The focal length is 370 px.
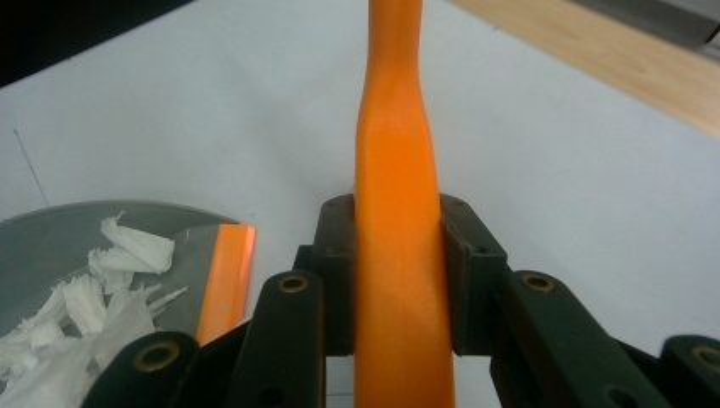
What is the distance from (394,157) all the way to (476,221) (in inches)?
1.08

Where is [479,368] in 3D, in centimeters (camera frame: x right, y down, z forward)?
(4.8, 6.6, 14.8)

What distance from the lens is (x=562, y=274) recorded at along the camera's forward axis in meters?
0.167

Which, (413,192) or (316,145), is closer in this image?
(413,192)

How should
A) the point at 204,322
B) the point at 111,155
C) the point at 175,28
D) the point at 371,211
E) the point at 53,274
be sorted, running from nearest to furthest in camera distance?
the point at 371,211 → the point at 204,322 → the point at 53,274 → the point at 111,155 → the point at 175,28

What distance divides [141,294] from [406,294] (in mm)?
146

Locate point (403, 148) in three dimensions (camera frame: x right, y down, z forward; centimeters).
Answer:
(1.2, -1.5, 10.2)

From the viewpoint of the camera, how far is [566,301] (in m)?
0.065

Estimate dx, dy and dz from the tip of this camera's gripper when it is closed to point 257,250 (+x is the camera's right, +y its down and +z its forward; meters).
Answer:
(-0.058, 0.016, 0.067)

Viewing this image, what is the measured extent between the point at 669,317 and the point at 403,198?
0.472 feet

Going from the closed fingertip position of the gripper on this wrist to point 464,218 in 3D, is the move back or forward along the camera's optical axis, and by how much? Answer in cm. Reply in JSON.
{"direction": "back", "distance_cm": 2.2}

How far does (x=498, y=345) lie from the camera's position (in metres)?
0.075

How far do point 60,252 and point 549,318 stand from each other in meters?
0.222

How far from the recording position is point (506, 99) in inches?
8.84

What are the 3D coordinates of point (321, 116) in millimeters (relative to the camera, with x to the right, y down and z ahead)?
(-23, -53, 224)

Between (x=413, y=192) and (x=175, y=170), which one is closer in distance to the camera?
(x=413, y=192)

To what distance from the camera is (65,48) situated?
0.908ft

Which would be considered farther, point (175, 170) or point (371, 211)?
point (175, 170)

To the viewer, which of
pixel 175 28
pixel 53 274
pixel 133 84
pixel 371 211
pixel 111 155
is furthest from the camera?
pixel 175 28

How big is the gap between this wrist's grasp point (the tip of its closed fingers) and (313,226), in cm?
7.9

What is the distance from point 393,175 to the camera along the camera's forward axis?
0.096 meters

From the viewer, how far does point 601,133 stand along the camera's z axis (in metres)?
0.208

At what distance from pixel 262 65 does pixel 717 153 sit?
0.894 feet

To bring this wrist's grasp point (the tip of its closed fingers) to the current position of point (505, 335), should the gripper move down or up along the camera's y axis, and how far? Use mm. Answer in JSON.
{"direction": "down", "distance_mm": 20}

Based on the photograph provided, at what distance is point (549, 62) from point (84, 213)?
0.293 m

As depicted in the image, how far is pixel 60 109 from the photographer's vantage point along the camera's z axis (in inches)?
9.39

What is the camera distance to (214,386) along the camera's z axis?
6.1 centimetres
